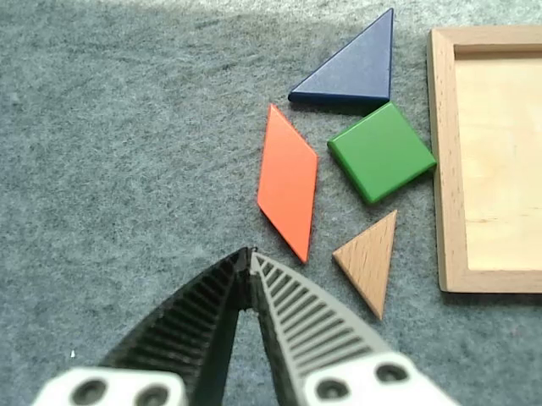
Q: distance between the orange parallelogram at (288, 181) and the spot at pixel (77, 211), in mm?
105 mm
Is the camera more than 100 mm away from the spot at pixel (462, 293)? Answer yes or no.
yes
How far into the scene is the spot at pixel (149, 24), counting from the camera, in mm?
201 mm
